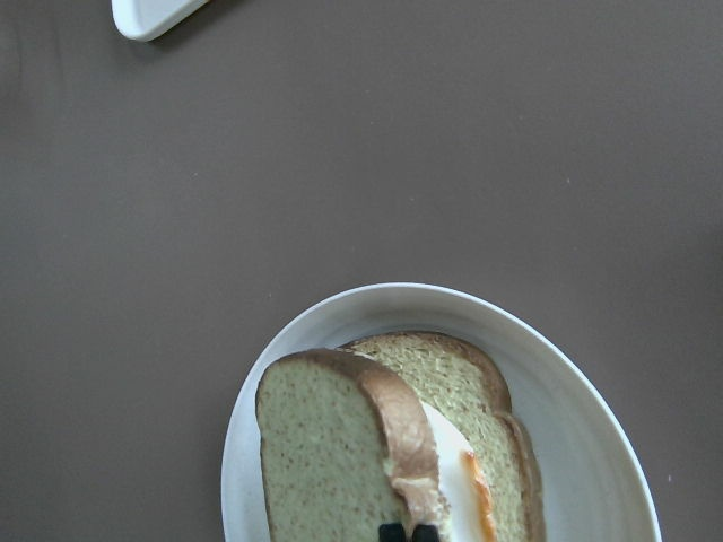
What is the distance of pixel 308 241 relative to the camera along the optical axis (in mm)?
288

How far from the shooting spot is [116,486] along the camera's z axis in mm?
355

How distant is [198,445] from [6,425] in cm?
22.3

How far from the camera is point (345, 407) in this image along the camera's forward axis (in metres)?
0.163

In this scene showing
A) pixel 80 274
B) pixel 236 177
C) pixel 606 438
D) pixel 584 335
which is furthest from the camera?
pixel 80 274

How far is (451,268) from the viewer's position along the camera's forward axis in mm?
246

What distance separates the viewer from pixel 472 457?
8.06 inches

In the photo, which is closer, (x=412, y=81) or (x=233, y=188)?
(x=412, y=81)

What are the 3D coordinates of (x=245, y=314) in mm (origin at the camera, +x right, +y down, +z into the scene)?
(-69, 27, 307)

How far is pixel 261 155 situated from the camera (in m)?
0.309

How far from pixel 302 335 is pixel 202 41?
21.1cm

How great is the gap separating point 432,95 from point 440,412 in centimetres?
15.0

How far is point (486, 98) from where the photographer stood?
242 mm

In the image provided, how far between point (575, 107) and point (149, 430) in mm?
313

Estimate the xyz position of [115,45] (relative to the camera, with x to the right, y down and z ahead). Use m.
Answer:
(-0.183, -0.166, 0.386)

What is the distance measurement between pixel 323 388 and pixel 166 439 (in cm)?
21.0

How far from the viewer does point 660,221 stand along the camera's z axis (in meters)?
0.205

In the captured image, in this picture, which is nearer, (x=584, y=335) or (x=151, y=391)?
(x=584, y=335)

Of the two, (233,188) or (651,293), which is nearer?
(651,293)

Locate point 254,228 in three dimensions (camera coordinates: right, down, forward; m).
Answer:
(-0.064, -0.024, 0.308)

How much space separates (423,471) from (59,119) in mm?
412

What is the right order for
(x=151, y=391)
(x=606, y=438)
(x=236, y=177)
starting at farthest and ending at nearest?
(x=151, y=391) → (x=236, y=177) → (x=606, y=438)

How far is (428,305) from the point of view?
23.1cm
